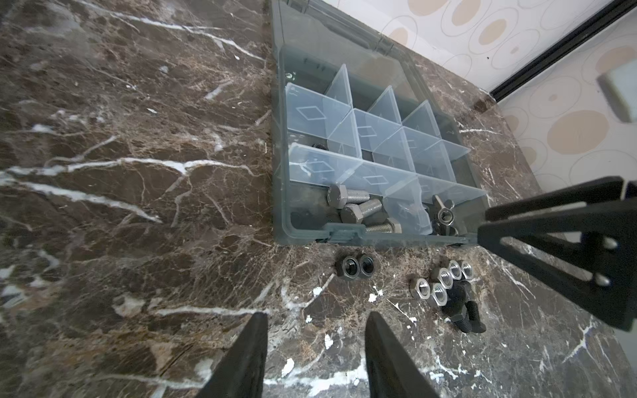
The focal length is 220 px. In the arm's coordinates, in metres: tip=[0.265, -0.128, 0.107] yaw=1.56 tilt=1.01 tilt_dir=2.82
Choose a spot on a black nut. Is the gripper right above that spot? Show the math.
Black nut: pixel (348, 268)
Spot straight below the gripper: (256, 325)
Offset right in the image: about 0.087 m
Offset up in the image: about 0.047 m
Image right, in the arm's axes = (cos(yaw), sin(yaw)) = (cos(1.56), sin(1.56)) = (0.011, 1.000)
Image up, in the arm's axes = (-sin(yaw), cos(yaw)) = (-1.000, 0.011)
Move = offset right * image right + offset up * image up = 0.087 * (0.011, 1.000) + 0.047 * (-1.000, 0.011) = (-0.046, 0.088) m
Target = tip + move = (0.265, -0.128) + (-0.046, 0.088) = (0.219, -0.040) m
Distance to move = sqrt((-0.046)^2 + 0.088^2) = 0.099 m
Lined up (within 0.02 m)? 0.099 >= 0.02, so no
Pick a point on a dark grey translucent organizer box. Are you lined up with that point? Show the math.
Dark grey translucent organizer box: pixel (375, 147)
Spot straight below the gripper: (256, 325)
Offset right in the image: about 0.132 m
Offset up in the image: about 0.198 m
Image right, in the arm's axes = (cos(yaw), sin(yaw)) = (cos(1.56), sin(1.56)) = (0.011, 1.000)
Image up, in the arm's axes = (-sin(yaw), cos(yaw)) = (-1.000, 0.011)
Move = offset right * image right + offset up * image up = 0.132 * (0.011, 1.000) + 0.198 * (-1.000, 0.011) = (-0.197, 0.134) m
Target = tip + move = (0.265, -0.128) + (-0.197, 0.134) = (0.068, 0.006) m
Distance to move = sqrt((-0.197)^2 + 0.134^2) = 0.238 m
Lined up (within 0.02 m)? 0.238 >= 0.02, so no
